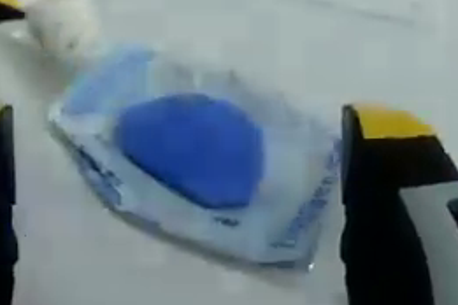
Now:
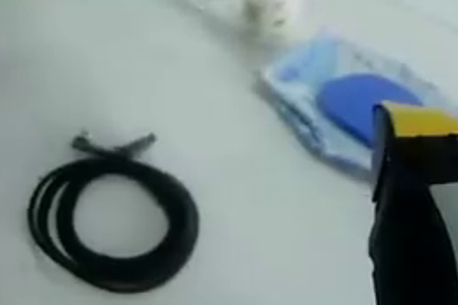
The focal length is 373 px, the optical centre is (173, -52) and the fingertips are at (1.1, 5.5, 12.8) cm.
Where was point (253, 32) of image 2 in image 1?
[52, 59]
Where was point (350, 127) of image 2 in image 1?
[149, 168]
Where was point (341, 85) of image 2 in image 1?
[144, 112]
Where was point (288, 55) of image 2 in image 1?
[79, 83]
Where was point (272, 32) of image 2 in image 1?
[69, 56]
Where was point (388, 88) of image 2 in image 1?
[206, 108]
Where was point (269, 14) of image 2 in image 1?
[53, 38]
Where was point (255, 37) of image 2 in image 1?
[55, 64]
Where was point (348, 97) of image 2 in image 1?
[152, 128]
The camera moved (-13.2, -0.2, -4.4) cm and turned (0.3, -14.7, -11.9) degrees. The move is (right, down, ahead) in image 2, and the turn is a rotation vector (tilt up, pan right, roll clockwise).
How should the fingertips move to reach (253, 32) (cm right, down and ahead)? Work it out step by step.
Same point in image 1: (52, 59)
Lens distortion: too large to triangulate
Depth by eye ≈ 38.0 cm
Right of the camera ≈ 8.5 cm
Down from the camera ≈ 8.9 cm
Offset = (right, down, depth) − fingertips = (8.5, 8.9, 38.0) − (1.1, 5.5, 12.8) = (7.4, 3.4, 25.2) cm
Between the fingers? no
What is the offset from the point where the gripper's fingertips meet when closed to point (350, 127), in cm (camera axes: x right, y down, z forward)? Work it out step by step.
Same point in image 1: (149, 168)
Lens distortion: too large to triangulate
Depth by eye ≈ 25.2 cm
Right of the camera ≈ 14.3 cm
Down from the camera ≈ 14.5 cm
Offset = (right, down, depth) − fingertips = (14.3, 14.5, 25.2) − (1.1, 5.5, 12.8) = (13.2, 9.0, 12.4) cm
Between the fingers? no
